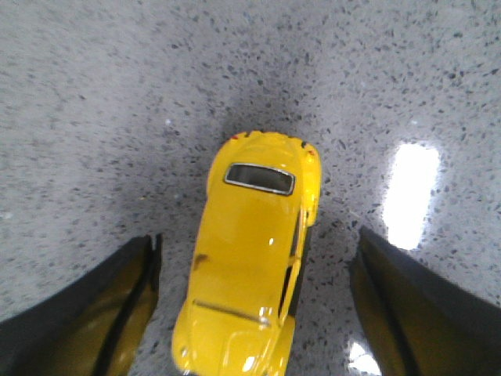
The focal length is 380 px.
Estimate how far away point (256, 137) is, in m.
0.153
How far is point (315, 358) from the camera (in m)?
0.164
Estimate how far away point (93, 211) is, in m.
0.186
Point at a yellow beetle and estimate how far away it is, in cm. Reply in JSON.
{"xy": [236, 324], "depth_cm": 13.4}
